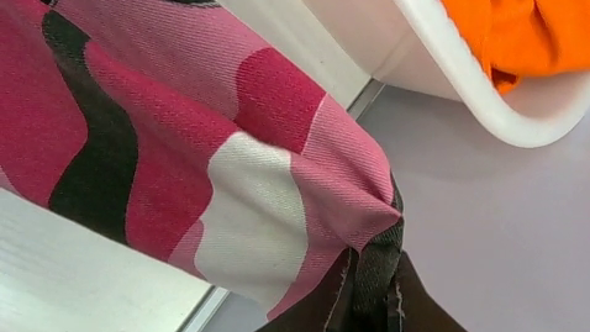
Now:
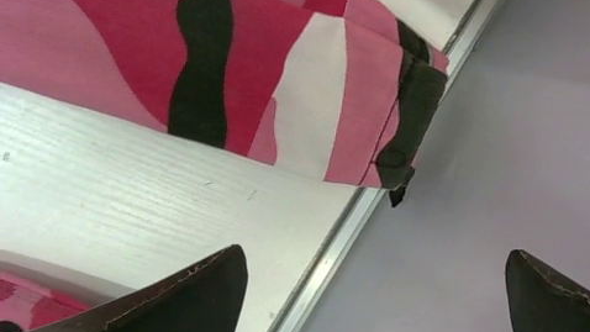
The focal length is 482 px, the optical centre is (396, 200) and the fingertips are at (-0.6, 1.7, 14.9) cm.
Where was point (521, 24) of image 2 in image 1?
[381, 127]
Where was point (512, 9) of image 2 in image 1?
[374, 115]
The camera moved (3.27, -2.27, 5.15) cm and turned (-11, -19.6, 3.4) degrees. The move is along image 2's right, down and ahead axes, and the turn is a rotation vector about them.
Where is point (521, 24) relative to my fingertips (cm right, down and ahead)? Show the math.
Match in image 1: (381, 127)
Lens distortion: small
Corrected for the turn = (381, 127) rotated by (11, 19.6, -3.4) degrees = (547, 17)
Parallax in x = 547 - 521 = 26 px
Pixels from centre = 547 - 396 = 151 px
Depth = (focal length × move right - pixels from centre × move ahead) / parallax = (482 × 3.27 - 151 × 5.15) / 26 = (1576.14 - 777.65) / 26 = 798.49 / 26 = 30.7 cm
Right of the camera = (x - centre x) × depth / focal length = (521 - 396) × 30.7 / 482 = 8.0 cm
Down from the camera = (y - centre y) × depth / focal length = (24 - 200) × 30.7 / 482 = -11.2 cm
Offset = (right, down, depth) - fingertips = (8.0, -11.2, 30.7) - (-0.6, 1.7, 14.9) = (8.6, -12.9, 15.8) cm
Between the fingers? no
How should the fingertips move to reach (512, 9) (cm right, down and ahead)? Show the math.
Match in image 1: (374, 115)
Lens distortion: small
Corrected for the turn = (374, 115) rotated by (11, 19.6, -3.4) degrees = (539, 4)
Parallax in x = 539 - 512 = 27 px
Pixels from centre = 539 - 396 = 143 px
Depth = (focal length × move right - pixels from centre × move ahead) / parallax = (482 × 3.27 - 143 × 5.15) / 27 = (1576.14 - 736.45) / 27 = 839.69 / 27 = 31.1 cm
Right of the camera = (x - centre x) × depth / focal length = (512 - 396) × 31.1 / 482 = 7.5 cm
Down from the camera = (y - centre y) × depth / focal length = (9 - 200) × 31.1 / 482 = -12.3 cm
Offset = (right, down, depth) - fingertips = (7.5, -12.3, 31.1) - (-0.6, 1.7, 14.9) = (8.1, -14.0, 16.2) cm
Between the fingers? no
